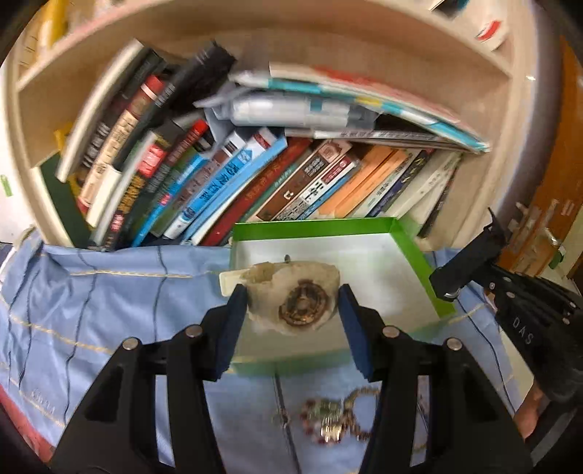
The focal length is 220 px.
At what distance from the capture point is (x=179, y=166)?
0.835 ft

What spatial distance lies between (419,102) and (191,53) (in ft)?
1.344

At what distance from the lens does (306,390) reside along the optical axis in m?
0.215

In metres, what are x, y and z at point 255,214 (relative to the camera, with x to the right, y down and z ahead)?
(-0.056, -0.026, 0.346)

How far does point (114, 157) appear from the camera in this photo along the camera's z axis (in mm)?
232

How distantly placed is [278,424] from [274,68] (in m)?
0.376

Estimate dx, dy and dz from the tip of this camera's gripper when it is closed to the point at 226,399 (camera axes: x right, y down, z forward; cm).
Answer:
(-7.5, 15.8, 6.6)

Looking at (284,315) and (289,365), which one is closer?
(284,315)

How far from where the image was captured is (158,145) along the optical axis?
0.196 meters

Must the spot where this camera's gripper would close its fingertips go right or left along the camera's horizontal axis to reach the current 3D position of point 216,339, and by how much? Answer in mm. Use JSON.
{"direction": "left", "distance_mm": 27}

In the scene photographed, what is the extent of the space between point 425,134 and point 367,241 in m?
0.209

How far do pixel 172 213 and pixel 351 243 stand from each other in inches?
12.14

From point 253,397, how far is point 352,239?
29.1 cm

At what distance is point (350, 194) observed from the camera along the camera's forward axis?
0.337 meters

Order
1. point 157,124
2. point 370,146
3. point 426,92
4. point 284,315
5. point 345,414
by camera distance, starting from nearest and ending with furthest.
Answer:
point 284,315, point 345,414, point 157,124, point 370,146, point 426,92

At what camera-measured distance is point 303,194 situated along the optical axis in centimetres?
32.9

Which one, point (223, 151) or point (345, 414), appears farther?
point (223, 151)

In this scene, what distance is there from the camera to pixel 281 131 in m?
0.265

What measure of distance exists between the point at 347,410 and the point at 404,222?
1.190 ft

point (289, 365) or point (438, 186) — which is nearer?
point (289, 365)

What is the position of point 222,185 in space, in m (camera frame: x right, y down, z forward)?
(-0.101, -0.068, 0.311)

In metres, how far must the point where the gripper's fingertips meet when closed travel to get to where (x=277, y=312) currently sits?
0.017

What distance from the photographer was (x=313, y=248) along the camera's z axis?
367 mm

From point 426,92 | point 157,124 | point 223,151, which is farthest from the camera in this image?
point 426,92

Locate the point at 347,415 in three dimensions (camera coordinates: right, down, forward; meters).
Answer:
(0.063, 0.209, 0.186)

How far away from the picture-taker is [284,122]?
228mm

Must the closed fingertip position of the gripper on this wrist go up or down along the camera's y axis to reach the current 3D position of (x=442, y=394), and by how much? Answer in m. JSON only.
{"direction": "down", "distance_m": 0.017}
